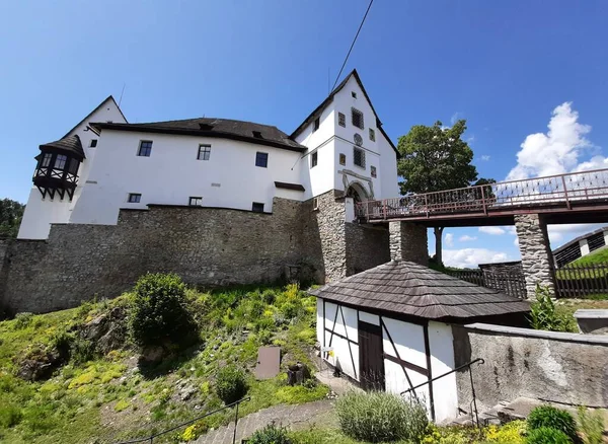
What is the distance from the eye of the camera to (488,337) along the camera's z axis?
4.62m

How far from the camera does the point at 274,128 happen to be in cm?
2591

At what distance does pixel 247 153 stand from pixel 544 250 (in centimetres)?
1815

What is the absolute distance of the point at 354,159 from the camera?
18906 mm

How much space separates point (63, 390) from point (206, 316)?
545 centimetres

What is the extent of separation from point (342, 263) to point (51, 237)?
59.8 feet

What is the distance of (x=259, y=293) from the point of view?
14.8m

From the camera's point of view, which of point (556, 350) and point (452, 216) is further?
point (452, 216)

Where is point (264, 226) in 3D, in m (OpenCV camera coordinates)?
(-2.83, 0.33, 18.22)

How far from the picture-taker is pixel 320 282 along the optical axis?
54.8ft

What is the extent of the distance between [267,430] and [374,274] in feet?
19.0

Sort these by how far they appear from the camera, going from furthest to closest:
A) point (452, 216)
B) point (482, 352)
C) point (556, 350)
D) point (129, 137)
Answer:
1. point (129, 137)
2. point (452, 216)
3. point (482, 352)
4. point (556, 350)

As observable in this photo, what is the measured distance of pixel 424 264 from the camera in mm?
16000

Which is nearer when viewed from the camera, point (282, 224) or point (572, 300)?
point (572, 300)

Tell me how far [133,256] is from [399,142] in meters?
23.9

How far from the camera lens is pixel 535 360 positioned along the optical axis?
398 cm

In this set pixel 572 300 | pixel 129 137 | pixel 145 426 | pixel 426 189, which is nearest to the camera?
pixel 145 426

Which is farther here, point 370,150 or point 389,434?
point 370,150

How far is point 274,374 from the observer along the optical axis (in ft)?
26.3

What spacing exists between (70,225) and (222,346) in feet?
45.1

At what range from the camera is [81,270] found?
605 inches

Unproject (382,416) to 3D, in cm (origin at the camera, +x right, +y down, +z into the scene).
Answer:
(137, 338, 439)

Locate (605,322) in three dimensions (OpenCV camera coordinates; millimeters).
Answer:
(5841, 1954, 4875)
